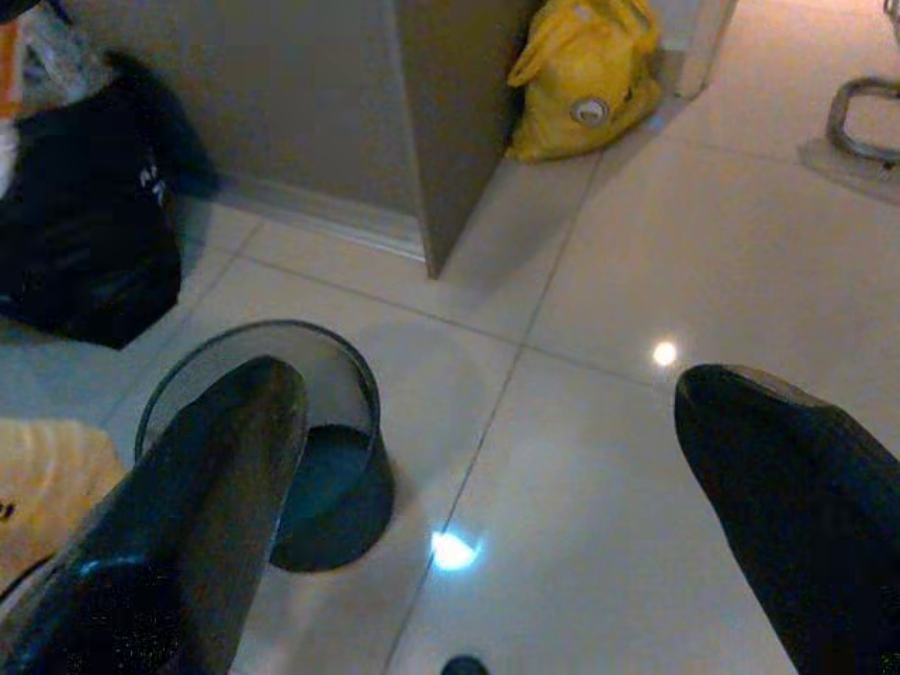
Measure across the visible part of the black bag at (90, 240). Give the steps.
True size ≈ 38.7 cm
Edge pixels: (90, 97), (90, 341)
Apparent size = 341 - 97 = 244 px
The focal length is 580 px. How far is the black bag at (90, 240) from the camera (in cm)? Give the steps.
Distance = focal length * true size / apparent size = 580 * 38.7 / 244 = 92.0 cm
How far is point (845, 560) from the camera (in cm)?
6.5
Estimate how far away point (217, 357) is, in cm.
62.0
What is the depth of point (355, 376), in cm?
66.9
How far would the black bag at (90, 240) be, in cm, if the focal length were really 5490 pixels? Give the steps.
Distance = focal length * true size / apparent size = 5490 * 38.7 / 244 = 870.8 cm
